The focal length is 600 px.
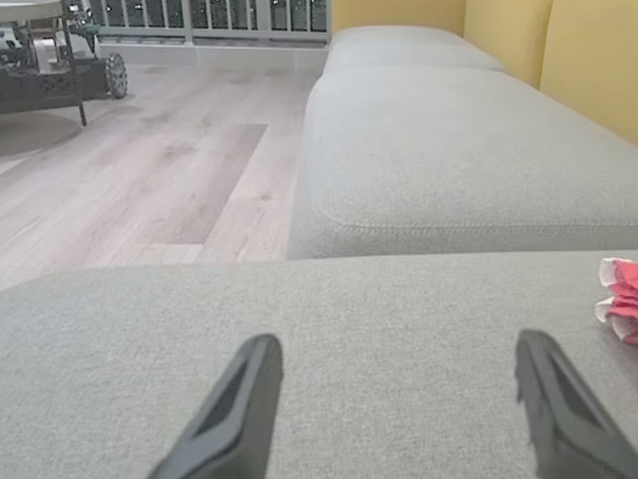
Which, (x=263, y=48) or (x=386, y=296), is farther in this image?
(x=263, y=48)

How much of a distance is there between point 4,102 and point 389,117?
2096 mm

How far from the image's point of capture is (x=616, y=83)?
1163 millimetres

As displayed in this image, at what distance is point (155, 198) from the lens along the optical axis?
5.885ft

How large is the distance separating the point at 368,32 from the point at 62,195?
1.375 meters

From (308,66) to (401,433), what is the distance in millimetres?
3780

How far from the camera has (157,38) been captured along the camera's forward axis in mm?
4155

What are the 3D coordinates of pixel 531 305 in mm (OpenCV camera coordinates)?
(149, 46, 401)

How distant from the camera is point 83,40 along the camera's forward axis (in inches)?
128.26

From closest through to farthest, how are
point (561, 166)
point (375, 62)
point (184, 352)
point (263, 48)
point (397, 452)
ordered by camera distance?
point (397, 452) → point (184, 352) → point (561, 166) → point (375, 62) → point (263, 48)

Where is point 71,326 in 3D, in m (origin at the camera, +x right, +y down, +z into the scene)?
(-0.168, 0.060, 0.425)

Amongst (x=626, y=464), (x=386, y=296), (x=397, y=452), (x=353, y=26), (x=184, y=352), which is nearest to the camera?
(x=626, y=464)

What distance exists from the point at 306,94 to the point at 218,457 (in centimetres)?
319.6

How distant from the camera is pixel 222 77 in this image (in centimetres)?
362.1

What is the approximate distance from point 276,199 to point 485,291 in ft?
4.516

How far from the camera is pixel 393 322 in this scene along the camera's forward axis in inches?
15.35

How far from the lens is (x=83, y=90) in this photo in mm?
2877

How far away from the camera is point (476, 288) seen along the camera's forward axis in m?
0.434

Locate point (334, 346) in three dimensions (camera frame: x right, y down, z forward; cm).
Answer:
(1.0, 6.7, 36.8)

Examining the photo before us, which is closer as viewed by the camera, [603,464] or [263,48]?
[603,464]

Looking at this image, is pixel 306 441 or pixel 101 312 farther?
pixel 101 312

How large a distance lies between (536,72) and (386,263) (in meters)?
1.444

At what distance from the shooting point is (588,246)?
26.57 inches
